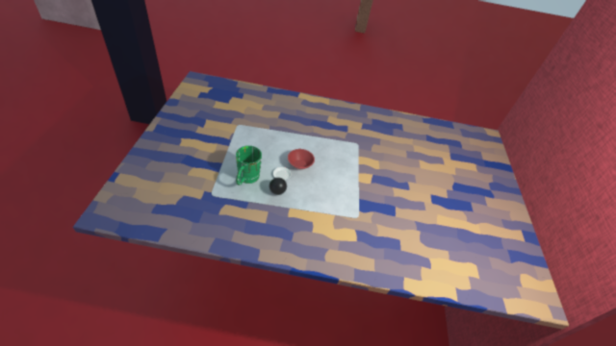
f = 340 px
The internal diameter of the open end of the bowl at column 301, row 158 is 0.09 metres.
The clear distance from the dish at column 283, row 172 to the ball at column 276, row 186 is 0.02 metres.
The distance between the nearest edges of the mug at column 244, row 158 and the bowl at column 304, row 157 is 0.10 metres.
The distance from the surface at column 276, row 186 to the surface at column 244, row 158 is 0.16 metres.
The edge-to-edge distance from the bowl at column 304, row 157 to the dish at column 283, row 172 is 0.02 metres.
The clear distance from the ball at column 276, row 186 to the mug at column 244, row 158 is 0.05 metres.
